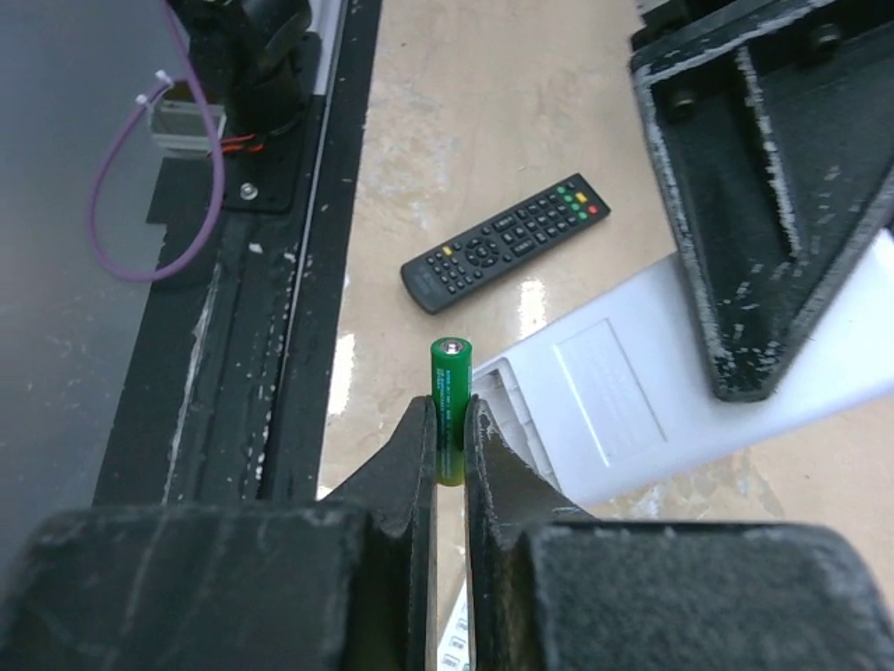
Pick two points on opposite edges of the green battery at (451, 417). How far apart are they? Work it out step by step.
Physical size ≈ 3.8 cm
Opposite edges: (451, 337), (451, 485)
Size in pixels = 485 − 337 = 148 px
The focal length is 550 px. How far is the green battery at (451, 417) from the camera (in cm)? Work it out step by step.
Depth = focal length × physical size ÷ size in pixels = 550 × 3.8 ÷ 148 = 14.1 cm
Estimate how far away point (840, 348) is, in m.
0.123
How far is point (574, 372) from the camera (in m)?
0.158
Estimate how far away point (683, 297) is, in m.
0.143
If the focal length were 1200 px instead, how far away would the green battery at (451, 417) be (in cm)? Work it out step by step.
Depth = focal length × physical size ÷ size in pixels = 1200 × 3.8 ÷ 148 = 30.8 cm
